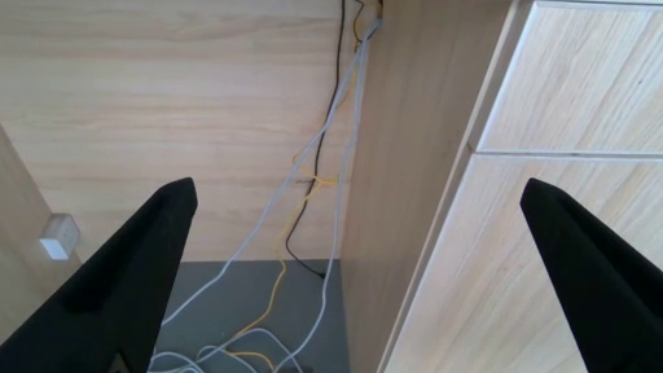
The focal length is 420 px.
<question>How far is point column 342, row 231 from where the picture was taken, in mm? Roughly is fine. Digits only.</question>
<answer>1091</answer>
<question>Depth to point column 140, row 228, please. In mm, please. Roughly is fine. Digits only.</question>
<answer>100</answer>
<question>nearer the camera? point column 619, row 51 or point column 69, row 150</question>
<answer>point column 619, row 51</answer>
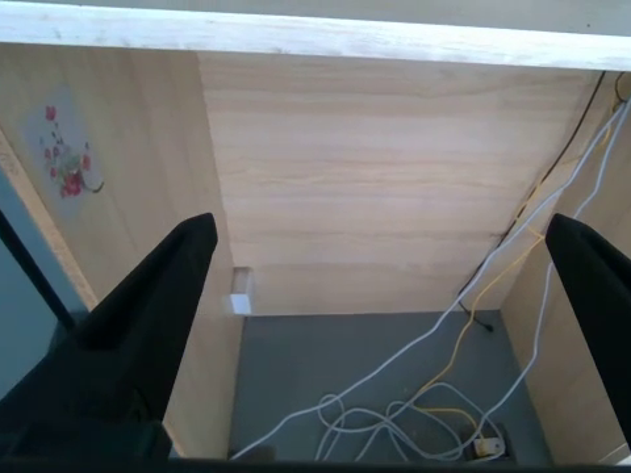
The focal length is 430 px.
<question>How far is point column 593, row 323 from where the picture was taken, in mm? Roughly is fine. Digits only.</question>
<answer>101</answer>
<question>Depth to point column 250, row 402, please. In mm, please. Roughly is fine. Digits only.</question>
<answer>990</answer>
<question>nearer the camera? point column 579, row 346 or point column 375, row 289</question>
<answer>point column 579, row 346</answer>
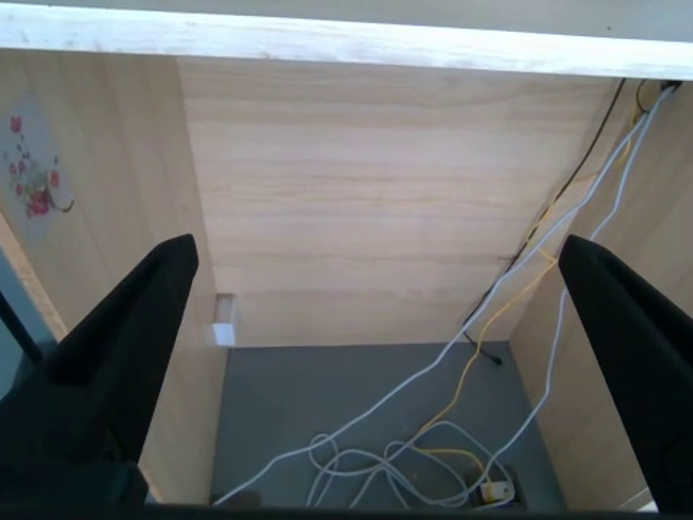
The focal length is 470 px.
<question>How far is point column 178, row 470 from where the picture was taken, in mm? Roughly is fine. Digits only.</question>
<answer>704</answer>
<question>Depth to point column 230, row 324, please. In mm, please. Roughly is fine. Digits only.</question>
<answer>937</answer>
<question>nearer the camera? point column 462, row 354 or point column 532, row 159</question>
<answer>point column 532, row 159</answer>
